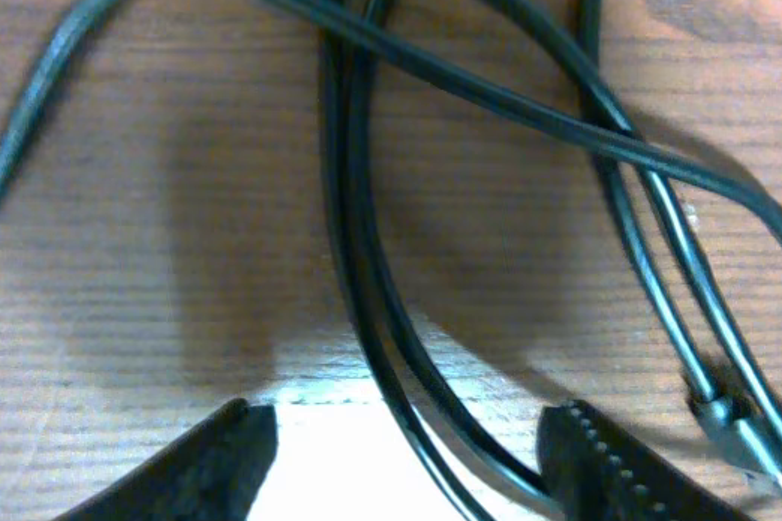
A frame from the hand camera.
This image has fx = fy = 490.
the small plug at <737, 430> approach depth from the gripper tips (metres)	0.020
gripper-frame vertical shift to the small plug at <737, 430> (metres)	down by 0.021
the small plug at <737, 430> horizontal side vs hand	right
